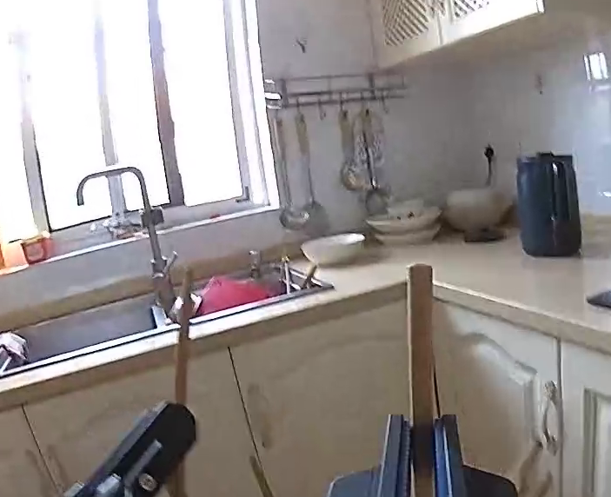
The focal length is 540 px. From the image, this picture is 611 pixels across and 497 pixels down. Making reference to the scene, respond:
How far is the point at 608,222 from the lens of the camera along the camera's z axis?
130.5 cm

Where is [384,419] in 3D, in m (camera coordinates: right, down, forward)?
(0.170, 0.382, 1.152)

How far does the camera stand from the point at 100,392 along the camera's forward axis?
948 mm

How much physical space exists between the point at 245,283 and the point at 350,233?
47.4cm

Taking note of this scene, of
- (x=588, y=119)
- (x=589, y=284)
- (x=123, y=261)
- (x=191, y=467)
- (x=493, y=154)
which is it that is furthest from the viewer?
(x=493, y=154)

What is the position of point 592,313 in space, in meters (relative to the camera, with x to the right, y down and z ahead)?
(0.442, 0.097, 0.743)

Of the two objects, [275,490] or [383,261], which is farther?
[383,261]

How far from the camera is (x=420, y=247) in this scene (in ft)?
4.95

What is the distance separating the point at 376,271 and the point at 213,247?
21.44 inches

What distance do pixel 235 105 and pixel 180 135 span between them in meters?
0.20

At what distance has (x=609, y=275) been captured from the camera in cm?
91.3

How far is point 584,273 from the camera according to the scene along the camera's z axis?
3.151 ft

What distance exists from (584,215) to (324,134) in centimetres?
83.0

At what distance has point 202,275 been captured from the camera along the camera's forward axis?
156.8 centimetres

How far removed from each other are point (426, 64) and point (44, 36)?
122.7 centimetres

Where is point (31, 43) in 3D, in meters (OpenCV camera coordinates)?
(-0.892, -0.644, 1.449)

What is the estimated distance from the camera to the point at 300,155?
1656 mm

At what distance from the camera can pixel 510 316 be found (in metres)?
0.88

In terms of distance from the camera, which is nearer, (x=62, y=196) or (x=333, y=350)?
(x=333, y=350)

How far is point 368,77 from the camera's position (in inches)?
66.50

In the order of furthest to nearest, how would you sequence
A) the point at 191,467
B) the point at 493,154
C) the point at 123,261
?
the point at 493,154 > the point at 123,261 > the point at 191,467

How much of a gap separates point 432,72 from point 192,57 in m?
0.81

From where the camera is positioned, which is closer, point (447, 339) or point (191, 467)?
point (191, 467)
